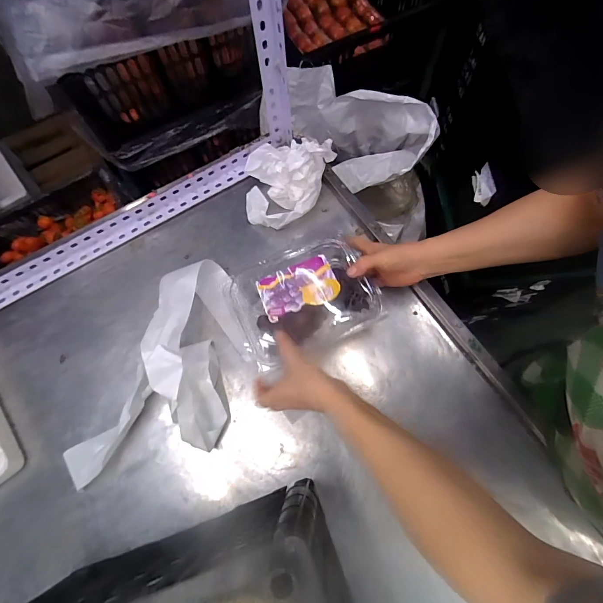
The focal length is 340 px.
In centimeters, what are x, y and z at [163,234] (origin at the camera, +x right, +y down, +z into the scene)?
(-25.0, -12.2, 62.8)

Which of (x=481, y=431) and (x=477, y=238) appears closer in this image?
(x=477, y=238)

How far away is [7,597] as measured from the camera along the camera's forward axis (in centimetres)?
46.2

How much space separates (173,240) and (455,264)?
1.547 ft

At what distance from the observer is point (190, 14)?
1.937 feet

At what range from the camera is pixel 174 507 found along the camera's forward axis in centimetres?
48.5

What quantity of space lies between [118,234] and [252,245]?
0.788ft

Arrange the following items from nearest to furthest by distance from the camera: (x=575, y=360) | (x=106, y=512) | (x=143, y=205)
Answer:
(x=575, y=360), (x=106, y=512), (x=143, y=205)

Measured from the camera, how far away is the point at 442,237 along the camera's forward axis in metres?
0.46

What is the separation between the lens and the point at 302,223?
631 mm

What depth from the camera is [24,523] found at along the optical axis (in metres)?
0.49

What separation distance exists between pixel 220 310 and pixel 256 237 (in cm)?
15.3

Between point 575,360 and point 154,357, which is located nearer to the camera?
point 575,360

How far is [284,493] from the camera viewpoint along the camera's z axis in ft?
1.57

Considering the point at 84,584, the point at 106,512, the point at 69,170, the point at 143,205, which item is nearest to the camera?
the point at 84,584

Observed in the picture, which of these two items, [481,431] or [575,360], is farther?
[481,431]

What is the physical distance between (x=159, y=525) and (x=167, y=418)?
0.461 feet

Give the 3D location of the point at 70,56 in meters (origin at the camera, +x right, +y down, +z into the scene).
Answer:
(-0.355, -0.377, 0.533)

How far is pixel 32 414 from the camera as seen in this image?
535 mm

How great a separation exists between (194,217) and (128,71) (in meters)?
0.32

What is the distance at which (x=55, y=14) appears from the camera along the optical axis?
0.52m

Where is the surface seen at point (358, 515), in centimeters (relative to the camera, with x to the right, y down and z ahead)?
(7.6, 28.5, 45.8)

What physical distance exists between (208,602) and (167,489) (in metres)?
0.30
